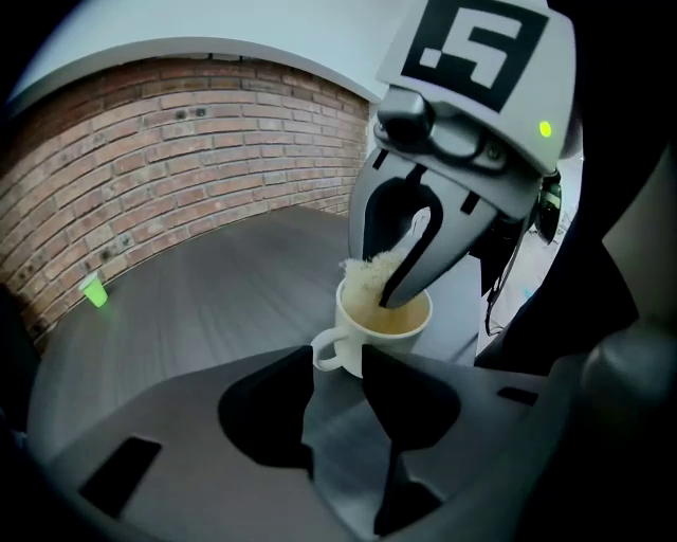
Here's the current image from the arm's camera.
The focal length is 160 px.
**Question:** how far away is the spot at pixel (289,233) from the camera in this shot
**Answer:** approximately 503 millimetres

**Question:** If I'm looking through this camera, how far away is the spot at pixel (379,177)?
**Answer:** approximately 105 millimetres

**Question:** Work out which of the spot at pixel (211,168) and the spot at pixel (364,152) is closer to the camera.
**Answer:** the spot at pixel (211,168)

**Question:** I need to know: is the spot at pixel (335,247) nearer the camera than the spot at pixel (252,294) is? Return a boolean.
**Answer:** false

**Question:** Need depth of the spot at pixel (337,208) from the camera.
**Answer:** approximately 1128 millimetres

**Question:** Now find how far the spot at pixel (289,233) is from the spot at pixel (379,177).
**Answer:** approximately 444 millimetres

